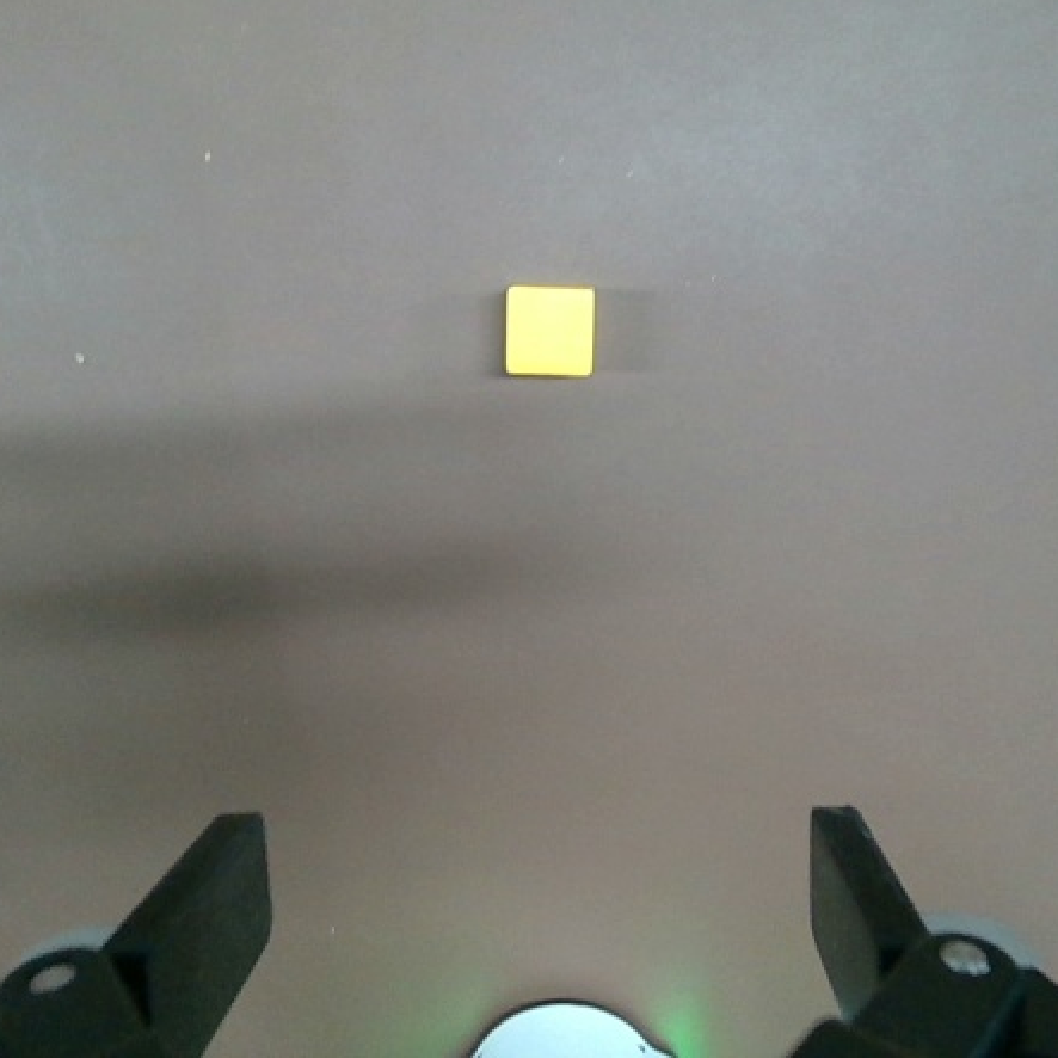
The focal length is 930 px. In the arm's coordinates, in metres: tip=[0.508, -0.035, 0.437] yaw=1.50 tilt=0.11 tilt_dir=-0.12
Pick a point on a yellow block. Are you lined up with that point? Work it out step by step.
Yellow block: at (550, 318)
Going straight down, the gripper lands at: (580, 425)
Error right in the image ≈ -0.016 m
Error up in the image ≈ 0.069 m
Image right, in the arm's axes = (cos(yaw), sin(yaw)) = (cos(1.50), sin(1.50)) = (0.071, 0.997)
Image up, in the arm's axes = (-sin(yaw), cos(yaw)) = (-0.997, 0.071)
Move = error right × image right + error up × image up = -0.016 × (0.071, 0.997) + 0.069 × (-0.997, 0.071) = (-0.070, -0.011) m
Goal = tip + move = (0.508, -0.035) + (-0.070, -0.011) = (0.438, -0.046) m
Distance to move = √((-0.070)² + (-0.011)²) = 0.071 m
Lined up (within 0.02 m)? 0.071 ≥ 0.02, so no
